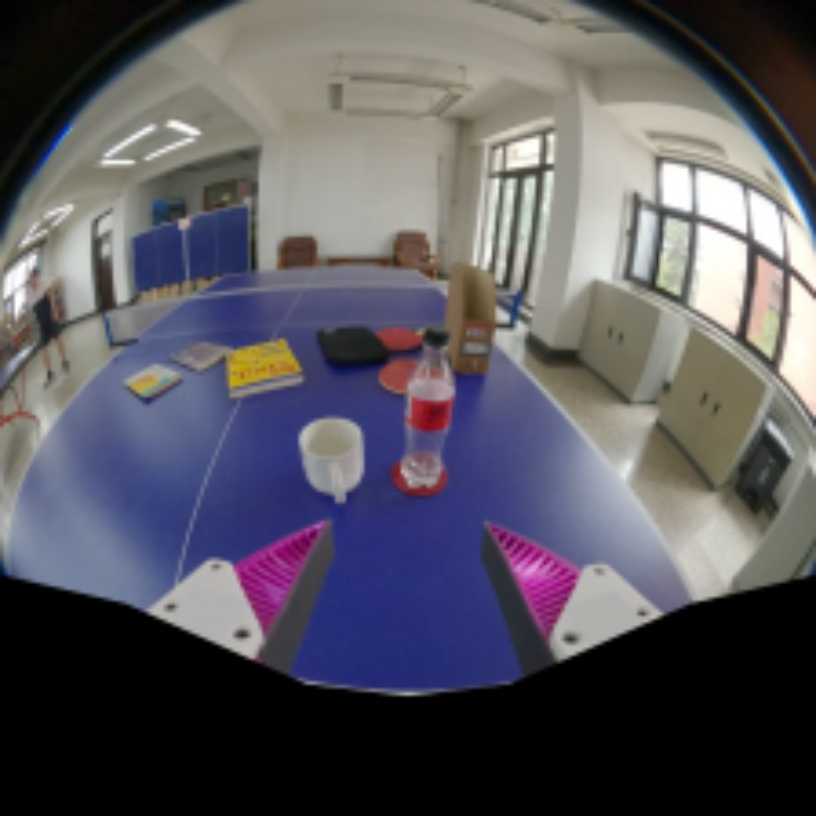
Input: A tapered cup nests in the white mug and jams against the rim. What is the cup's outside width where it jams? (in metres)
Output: 0.084
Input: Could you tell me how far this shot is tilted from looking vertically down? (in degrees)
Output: 57
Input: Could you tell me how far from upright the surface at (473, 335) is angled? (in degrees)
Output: 2
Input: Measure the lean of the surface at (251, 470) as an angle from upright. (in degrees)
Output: 90
